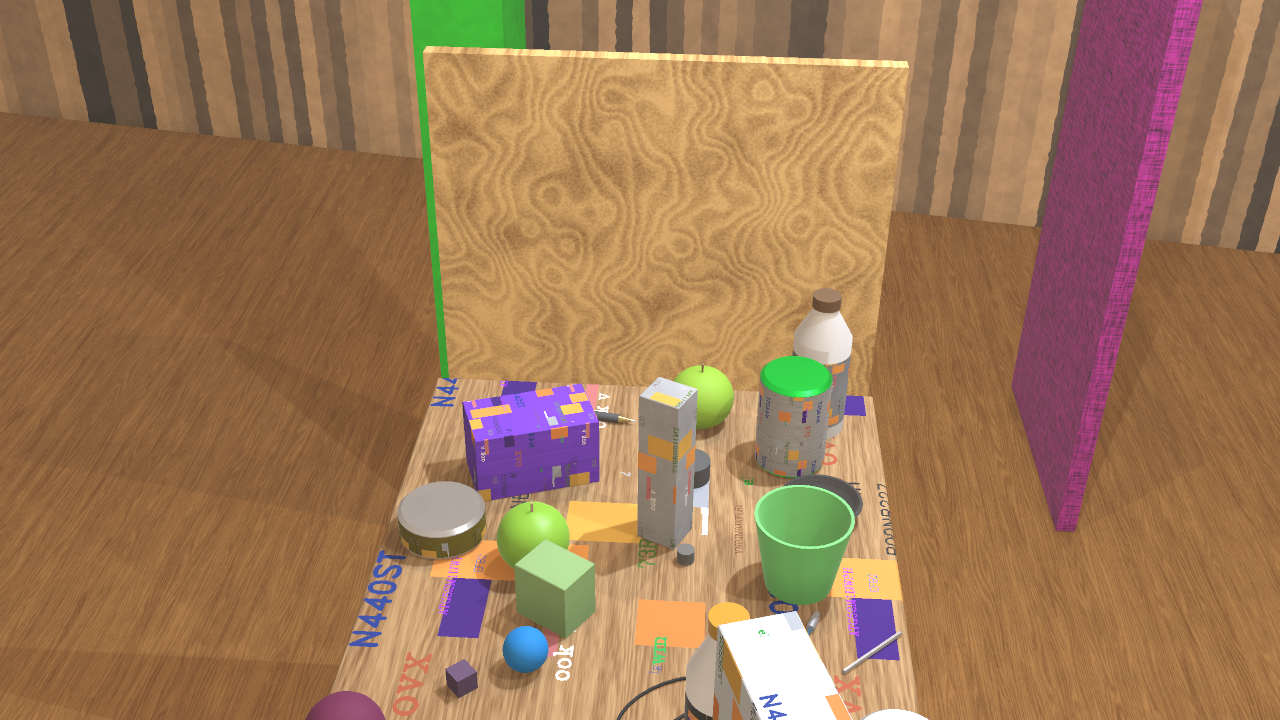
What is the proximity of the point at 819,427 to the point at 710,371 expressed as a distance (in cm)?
14.6

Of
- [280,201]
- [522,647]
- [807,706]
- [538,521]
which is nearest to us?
[807,706]

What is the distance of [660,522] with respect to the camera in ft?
4.257

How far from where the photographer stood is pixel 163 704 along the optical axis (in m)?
2.319

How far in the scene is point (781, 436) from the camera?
1374 millimetres

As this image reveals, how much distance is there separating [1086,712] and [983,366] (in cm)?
110.2

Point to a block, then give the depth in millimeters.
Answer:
[555,588], 1178 millimeters

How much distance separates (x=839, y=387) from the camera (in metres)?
1.432

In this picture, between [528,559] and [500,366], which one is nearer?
[528,559]

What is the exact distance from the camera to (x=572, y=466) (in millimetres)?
1375

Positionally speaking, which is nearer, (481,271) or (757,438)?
(757,438)

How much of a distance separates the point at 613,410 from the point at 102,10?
11.110ft

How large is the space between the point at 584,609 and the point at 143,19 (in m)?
3.588

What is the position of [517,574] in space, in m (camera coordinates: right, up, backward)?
(-0.110, -0.193, -1.203)

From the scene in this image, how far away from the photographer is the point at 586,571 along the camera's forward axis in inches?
46.99

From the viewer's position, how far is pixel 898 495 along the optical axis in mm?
2826

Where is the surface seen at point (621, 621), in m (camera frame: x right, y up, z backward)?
(-0.017, -0.239, -1.223)

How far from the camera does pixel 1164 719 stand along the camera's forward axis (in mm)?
2313
